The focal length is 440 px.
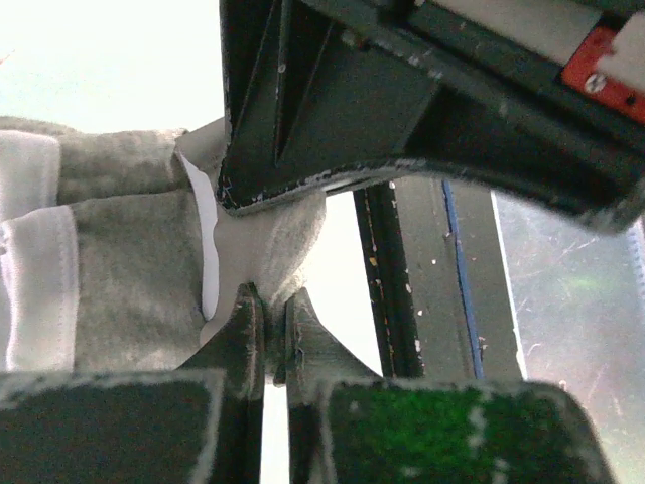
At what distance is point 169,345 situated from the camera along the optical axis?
0.15 m

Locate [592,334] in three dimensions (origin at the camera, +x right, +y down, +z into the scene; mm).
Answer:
(273, 94, 463)

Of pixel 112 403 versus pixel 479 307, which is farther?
pixel 479 307

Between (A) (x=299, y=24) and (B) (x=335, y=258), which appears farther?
(B) (x=335, y=258)

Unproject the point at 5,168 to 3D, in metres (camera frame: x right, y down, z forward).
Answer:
(-0.088, -0.020, 0.112)

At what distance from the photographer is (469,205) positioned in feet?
1.10

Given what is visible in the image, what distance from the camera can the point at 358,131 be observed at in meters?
0.10

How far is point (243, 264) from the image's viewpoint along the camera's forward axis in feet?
0.46

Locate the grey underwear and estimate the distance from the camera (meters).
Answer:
(116, 272), 0.135 meters

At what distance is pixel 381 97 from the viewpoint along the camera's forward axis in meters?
0.10

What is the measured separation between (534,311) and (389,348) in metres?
0.18

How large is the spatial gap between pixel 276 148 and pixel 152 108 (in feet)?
0.31

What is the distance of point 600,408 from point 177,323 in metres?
0.47

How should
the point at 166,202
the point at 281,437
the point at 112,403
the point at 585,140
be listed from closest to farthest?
the point at 112,403 → the point at 585,140 → the point at 166,202 → the point at 281,437

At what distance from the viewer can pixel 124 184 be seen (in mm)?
140

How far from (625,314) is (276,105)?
576 millimetres

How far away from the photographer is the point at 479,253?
33.7 centimetres

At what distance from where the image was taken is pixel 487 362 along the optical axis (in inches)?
12.72
